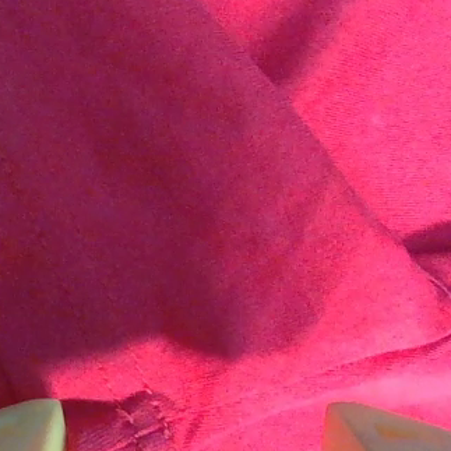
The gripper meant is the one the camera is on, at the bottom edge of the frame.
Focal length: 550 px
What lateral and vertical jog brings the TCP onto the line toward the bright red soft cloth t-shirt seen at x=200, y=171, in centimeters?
right: 0.1, then up: 3.7
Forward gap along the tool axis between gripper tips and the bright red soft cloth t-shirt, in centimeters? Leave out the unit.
2.6
